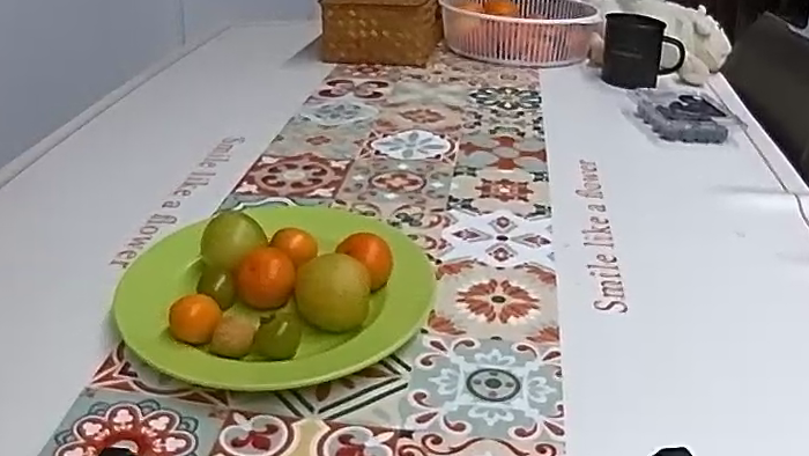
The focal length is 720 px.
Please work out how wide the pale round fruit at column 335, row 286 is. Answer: roughly 1.9 inches
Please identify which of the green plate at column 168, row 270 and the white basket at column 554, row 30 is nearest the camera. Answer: the green plate
